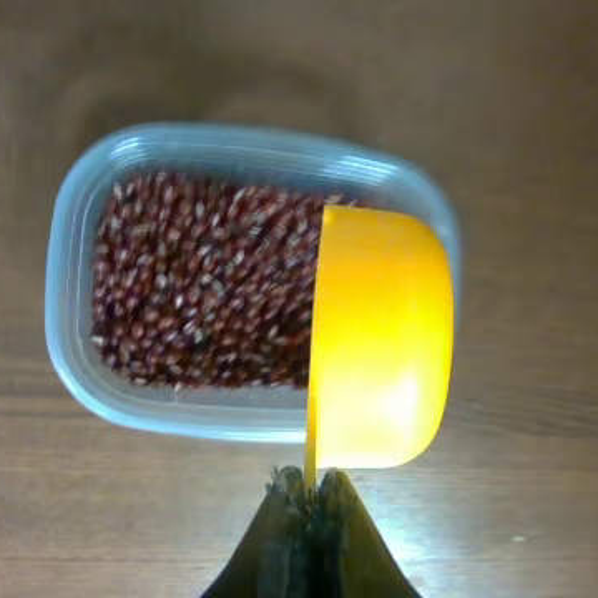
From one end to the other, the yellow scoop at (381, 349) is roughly 49 millimeters.
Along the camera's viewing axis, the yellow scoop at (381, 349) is 93 millimeters out.
